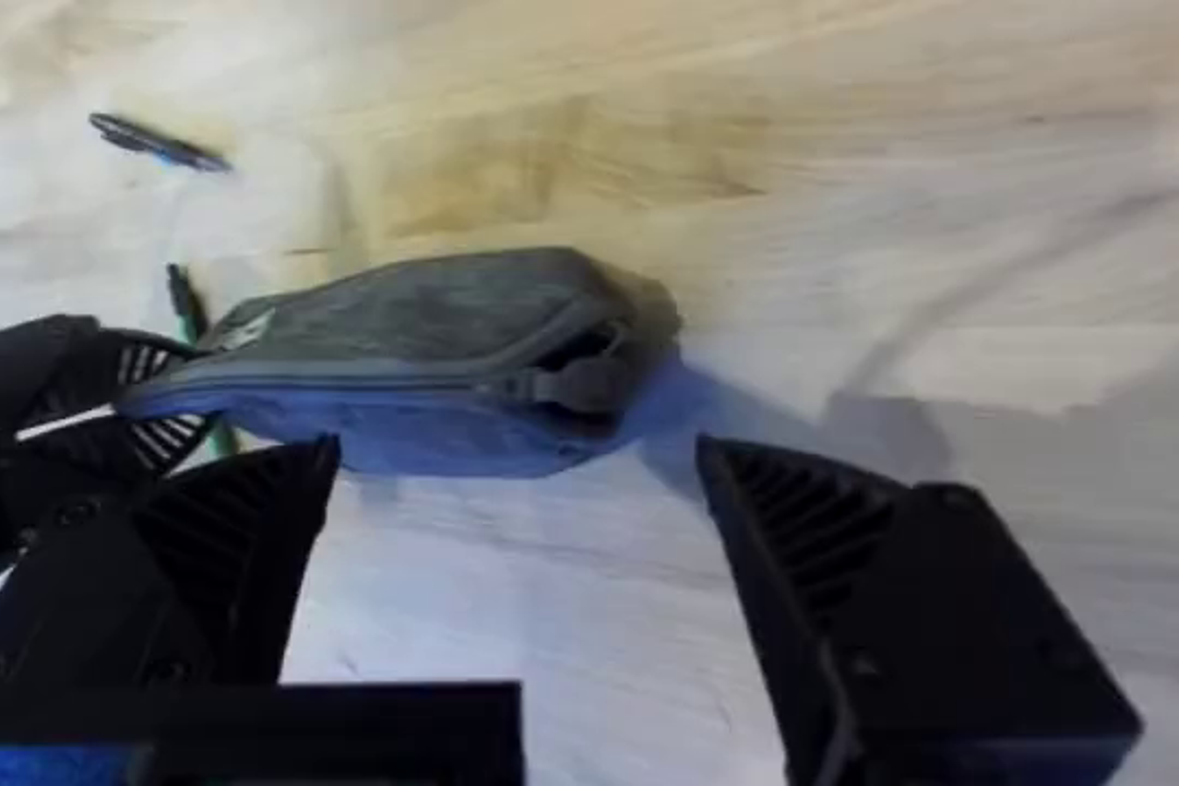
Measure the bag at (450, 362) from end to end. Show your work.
True size: about 18.9 cm
Opposite edges: (182, 362), (669, 362)
Size in the image = 669 - 182 = 487 px
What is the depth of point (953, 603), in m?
0.116
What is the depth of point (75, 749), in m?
0.096
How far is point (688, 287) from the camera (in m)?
0.282
